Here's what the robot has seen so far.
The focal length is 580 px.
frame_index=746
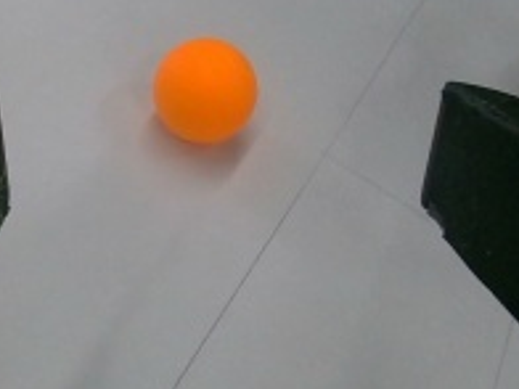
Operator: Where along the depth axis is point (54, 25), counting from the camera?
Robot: I'd say 24.4 centimeters.
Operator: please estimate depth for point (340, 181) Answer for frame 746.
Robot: It's 24.6 centimeters away.
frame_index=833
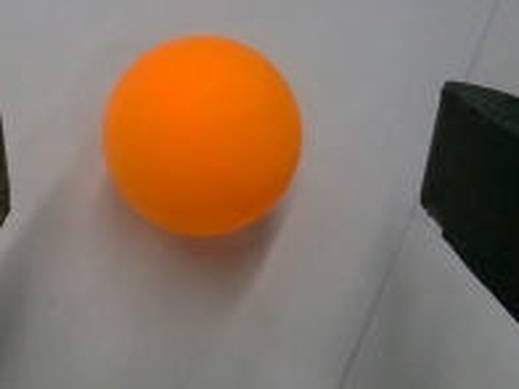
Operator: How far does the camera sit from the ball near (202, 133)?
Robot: Roughly 9.7 centimeters from the viewpoint.
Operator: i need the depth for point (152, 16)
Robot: 15.1 centimeters.
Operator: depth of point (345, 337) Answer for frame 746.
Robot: Point (345, 337) sits about 20.7 centimeters away.
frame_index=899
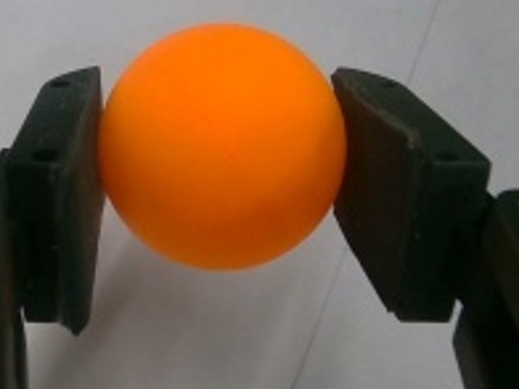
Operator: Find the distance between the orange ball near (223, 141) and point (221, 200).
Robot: 0.9 centimeters or so.
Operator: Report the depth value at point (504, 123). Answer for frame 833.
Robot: Roughly 9.4 centimeters.
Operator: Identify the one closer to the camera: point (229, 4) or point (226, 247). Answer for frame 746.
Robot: Point (226, 247) sits closer.
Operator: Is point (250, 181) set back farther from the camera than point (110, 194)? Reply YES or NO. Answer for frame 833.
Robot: NO
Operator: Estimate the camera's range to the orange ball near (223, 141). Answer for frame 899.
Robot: It's 7.8 centimeters away.
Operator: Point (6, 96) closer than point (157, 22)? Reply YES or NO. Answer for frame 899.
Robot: YES
